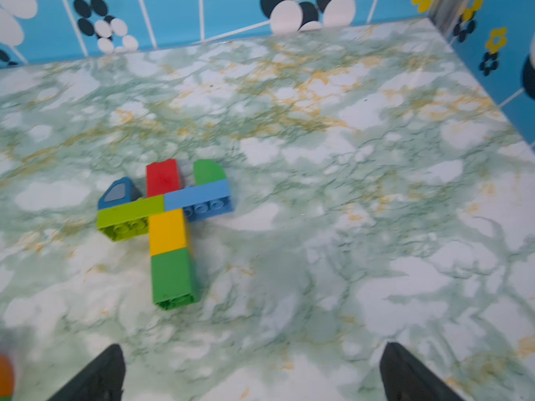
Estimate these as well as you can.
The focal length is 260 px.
**Question:** Am I right that the blue brick seen at (204, 200) is wider than 1.6 cm?
**Answer:** yes

**Question:** Find the depth of the green brick seen at (174, 283). No need to be exact.
**Answer:** I'd say 21 cm.

**Question:** What's the spatial distance between the blue brick seen at (204, 200) and the green brick seen at (174, 283)? No need to be exact.
**Answer:** Somewhere around 8 cm.

**Question:** Let me know the depth of the blue brick seen at (204, 200). No need to be exact.
**Answer:** The depth is 25 cm.

**Question:** what length is the blue brick seen at (204, 200)
No need to be exact.
**Answer:** I'd say 6 cm.

